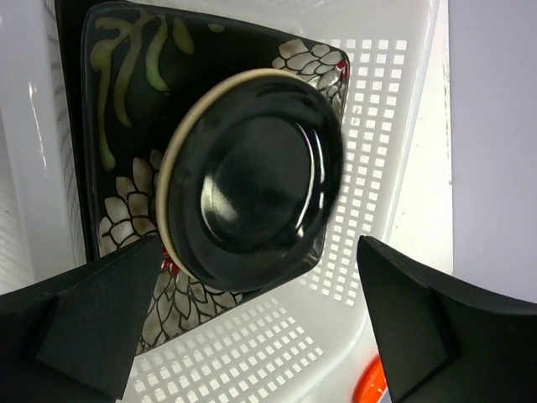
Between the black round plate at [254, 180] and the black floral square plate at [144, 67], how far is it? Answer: 90 millimeters
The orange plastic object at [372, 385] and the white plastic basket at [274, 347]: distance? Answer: 527 millimeters
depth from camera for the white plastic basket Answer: 309 millimeters
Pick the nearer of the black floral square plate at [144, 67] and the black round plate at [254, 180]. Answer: The black floral square plate
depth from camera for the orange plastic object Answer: 711 millimeters
